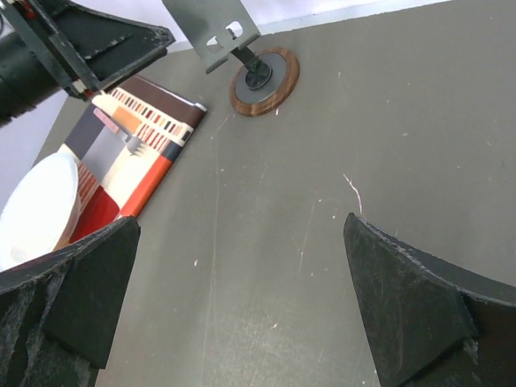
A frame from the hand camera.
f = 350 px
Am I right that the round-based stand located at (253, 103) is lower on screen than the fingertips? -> No.
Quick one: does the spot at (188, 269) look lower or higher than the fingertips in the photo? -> The spot at (188, 269) is lower in the photo.
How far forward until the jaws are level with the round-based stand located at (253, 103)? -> 0.246 meters more.
